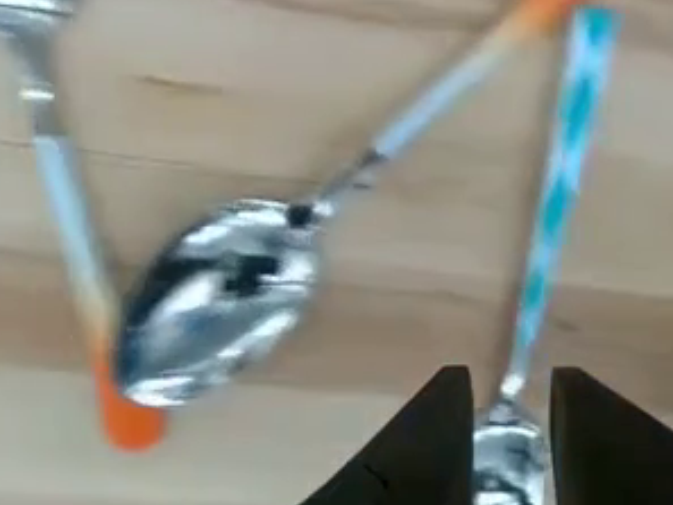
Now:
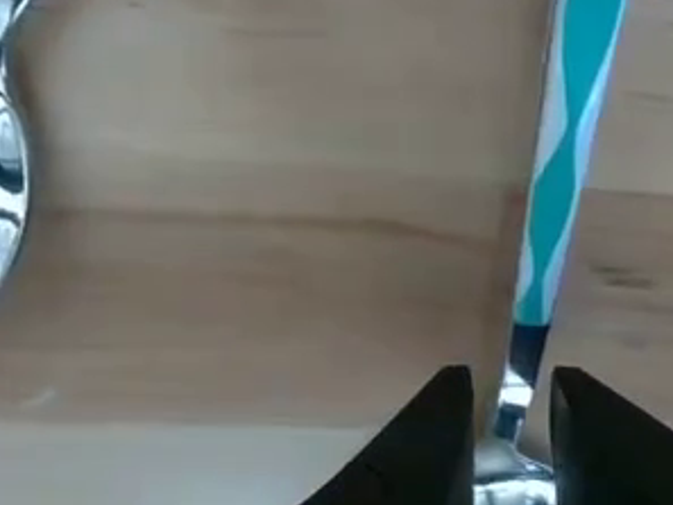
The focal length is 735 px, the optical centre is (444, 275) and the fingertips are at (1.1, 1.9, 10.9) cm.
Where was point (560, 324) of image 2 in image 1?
[534, 348]
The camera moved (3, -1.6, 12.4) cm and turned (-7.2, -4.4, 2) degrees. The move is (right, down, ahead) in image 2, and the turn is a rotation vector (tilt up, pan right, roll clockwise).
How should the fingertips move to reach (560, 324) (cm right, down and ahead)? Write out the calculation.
In image 1: (534, 348)
Lens distortion: small
Without the rotation = (534, 348) rotated by (7.2, 4.4, -2) degrees = (592, 251)
Disparity in y = 251 - 324 = -73 px
Pixels from centre = 251 - 275 = -24 px
Depth = (focal length · move down - pixels from centre · move ahead) / disparity = (735 · (-1.6) - (-24) · 12.4) / (-73) = (-1176 - (-297.6)) / (-73) = -878.4 / (-73) = 12.0 cm
Right of the camera = (x - centre x) · depth / focal length = (560 - 444) · 12.0 / 735 = 1.9 cm
Down from the camera = (y - centre y) · depth / focal length = (324 - 275) · 12.0 / 735 = 0.8 cm
Offset = (right, down, depth) - fingertips = (1.9, 0.8, 12.0) - (1.1, 1.9, 10.9) = (0.8, -1.1, 1.1) cm
Is that point where the fingertips would close? maybe
